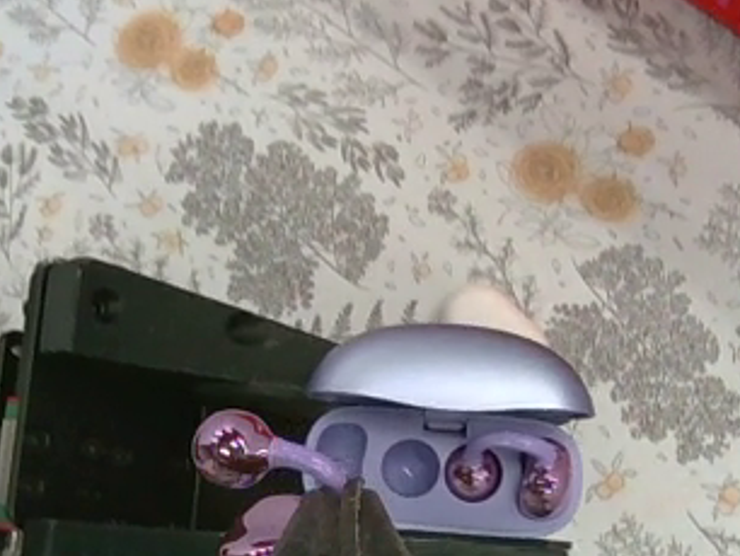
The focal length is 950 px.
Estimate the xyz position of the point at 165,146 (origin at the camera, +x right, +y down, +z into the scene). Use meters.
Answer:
(-0.132, -0.084, 0.625)

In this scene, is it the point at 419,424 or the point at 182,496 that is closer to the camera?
the point at 419,424

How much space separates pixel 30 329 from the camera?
20.9 cm

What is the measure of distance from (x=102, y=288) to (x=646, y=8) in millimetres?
485

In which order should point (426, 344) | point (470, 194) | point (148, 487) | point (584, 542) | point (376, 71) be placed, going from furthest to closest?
point (376, 71)
point (470, 194)
point (584, 542)
point (148, 487)
point (426, 344)

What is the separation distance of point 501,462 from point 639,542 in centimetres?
32.6

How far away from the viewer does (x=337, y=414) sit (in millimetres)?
215

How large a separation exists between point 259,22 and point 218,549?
0.493 metres

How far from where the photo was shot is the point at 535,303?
551 millimetres

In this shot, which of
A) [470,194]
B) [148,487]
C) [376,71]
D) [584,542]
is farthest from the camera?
[376,71]

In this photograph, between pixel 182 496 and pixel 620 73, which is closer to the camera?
pixel 182 496

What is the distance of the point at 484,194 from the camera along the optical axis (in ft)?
1.899

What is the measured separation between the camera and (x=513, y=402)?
0.193 meters

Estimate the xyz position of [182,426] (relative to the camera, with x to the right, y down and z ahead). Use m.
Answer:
(-0.047, 0.037, 0.236)

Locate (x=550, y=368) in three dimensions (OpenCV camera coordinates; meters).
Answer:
(0.037, 0.019, 0.196)

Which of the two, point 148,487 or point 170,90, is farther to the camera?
point 170,90

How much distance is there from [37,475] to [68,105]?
1.608 ft

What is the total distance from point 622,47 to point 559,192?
102 mm

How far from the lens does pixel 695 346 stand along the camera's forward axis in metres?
0.528

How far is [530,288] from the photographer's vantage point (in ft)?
1.818

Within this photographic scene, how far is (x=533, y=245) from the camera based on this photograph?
1.847 feet

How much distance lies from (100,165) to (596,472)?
36.7 centimetres

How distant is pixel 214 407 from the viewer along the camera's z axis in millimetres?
241
